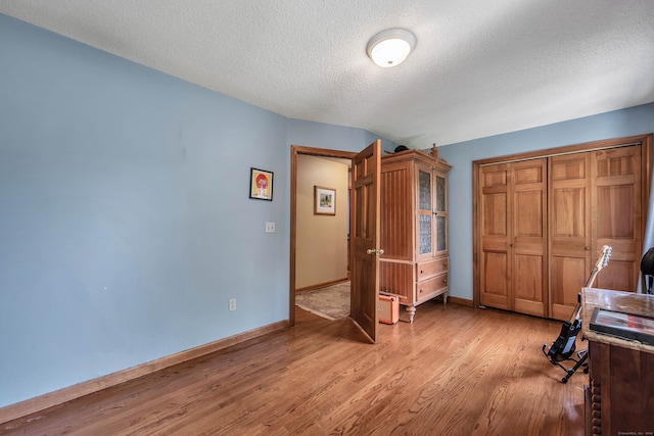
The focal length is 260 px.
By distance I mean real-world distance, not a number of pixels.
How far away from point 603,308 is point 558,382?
1.14m

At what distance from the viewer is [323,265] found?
4770 mm

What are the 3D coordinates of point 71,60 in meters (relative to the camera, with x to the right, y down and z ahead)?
(-1.70, -1.05, 1.74)

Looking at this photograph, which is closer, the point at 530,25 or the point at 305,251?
the point at 530,25

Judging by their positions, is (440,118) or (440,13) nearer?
(440,13)

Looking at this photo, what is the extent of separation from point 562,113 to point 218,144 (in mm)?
3595

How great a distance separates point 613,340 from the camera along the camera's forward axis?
852 millimetres

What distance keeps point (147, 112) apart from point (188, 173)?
1.71 feet

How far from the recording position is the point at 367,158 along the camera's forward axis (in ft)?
9.20

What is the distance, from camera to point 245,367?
208cm

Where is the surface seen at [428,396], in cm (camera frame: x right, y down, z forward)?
(67, 118, 172)

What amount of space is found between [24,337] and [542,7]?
11.6 feet

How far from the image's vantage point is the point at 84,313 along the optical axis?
1759 mm

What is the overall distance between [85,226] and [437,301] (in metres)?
4.04

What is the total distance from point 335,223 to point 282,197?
2238mm

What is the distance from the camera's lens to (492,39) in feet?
5.53

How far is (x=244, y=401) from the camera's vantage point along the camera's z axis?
5.48 feet

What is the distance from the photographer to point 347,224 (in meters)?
5.67

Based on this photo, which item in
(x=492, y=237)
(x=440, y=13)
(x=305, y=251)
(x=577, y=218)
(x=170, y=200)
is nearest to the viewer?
(x=440, y=13)

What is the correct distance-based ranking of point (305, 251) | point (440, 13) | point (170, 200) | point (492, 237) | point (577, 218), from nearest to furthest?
point (440, 13), point (170, 200), point (577, 218), point (492, 237), point (305, 251)

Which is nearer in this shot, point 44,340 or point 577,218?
point 44,340

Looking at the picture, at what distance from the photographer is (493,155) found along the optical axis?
349 cm

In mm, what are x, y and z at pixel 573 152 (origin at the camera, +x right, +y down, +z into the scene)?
(2786, -738, 2951)
